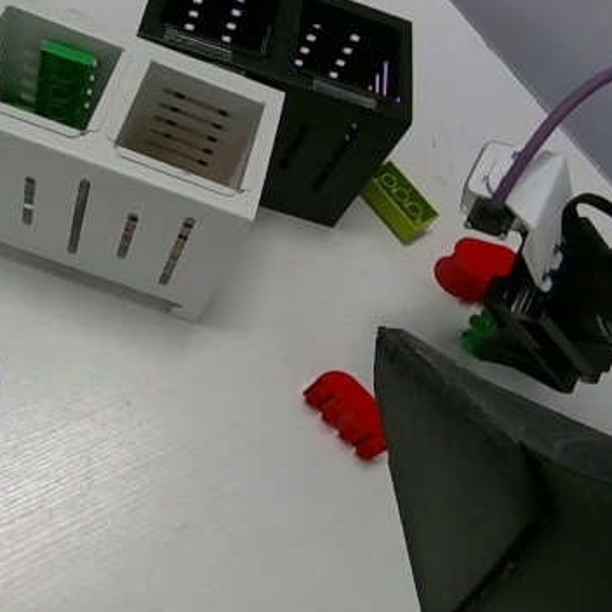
If the green brick at <66, 77> and the red brick at <345, 412> traded places, would the red brick at <345, 412> then be on the right or left of the green brick at <66, 77> in the photo? -> Left.
If this picture were rotated 90 degrees counterclockwise, which of the red brick at <345, 412> or the green brick at <66, 77> would be further left? -> The green brick.
Would shifting the green brick at <66, 77> to the left, in the camera's view, reduce its clearance from the red brick at <345, 412>? -> No.
If the photo is revealed on screen with a downward wipe, which of the green brick at <66, 77> or the red brick at <345, 412> shows up first? -> The green brick.
